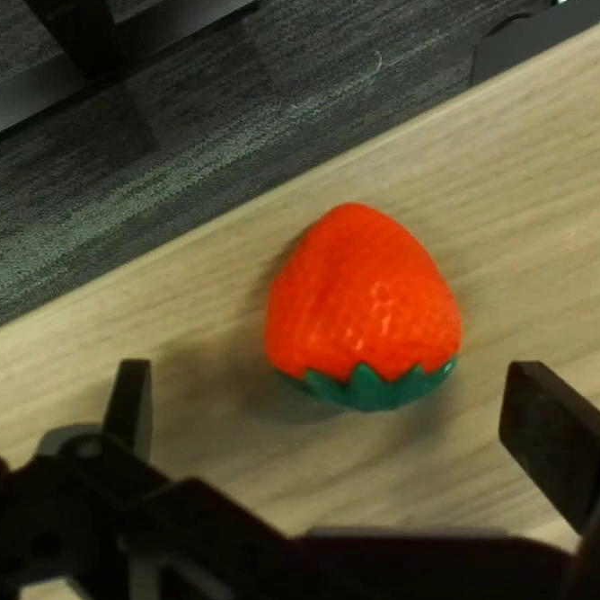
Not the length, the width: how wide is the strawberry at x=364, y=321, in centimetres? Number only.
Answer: 4.7
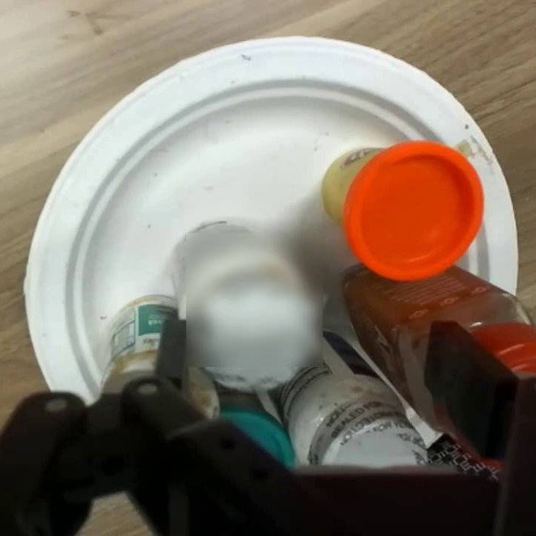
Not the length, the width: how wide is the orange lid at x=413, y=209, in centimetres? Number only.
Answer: 5.1
